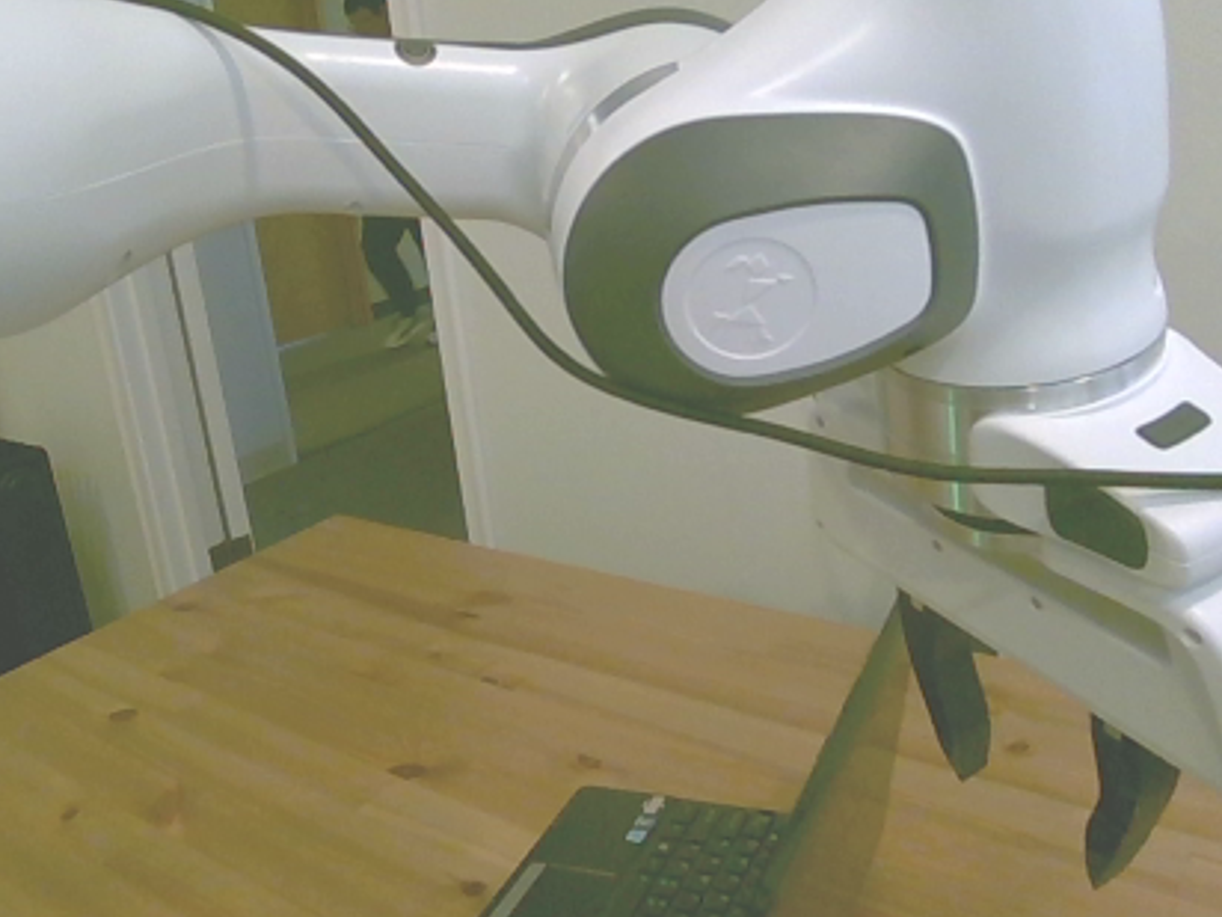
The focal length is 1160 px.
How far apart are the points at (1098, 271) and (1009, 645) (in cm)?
14.4
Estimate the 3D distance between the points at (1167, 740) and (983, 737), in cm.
13.9
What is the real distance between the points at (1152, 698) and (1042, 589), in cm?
4.3
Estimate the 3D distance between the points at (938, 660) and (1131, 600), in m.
0.123
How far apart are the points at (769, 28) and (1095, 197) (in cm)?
9.5
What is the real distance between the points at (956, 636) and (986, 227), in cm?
20.6
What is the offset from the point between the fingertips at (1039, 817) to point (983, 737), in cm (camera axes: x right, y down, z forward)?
-1.1, -2.3, 2.6
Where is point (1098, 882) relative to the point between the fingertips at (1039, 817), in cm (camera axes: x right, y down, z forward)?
0.5, 1.0, -3.7
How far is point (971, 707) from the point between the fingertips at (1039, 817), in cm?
4.6
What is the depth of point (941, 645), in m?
0.445
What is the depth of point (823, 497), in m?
0.466
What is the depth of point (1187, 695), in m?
0.326
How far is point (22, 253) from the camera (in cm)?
30.4
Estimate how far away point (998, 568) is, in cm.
38.2
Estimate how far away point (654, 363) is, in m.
0.305
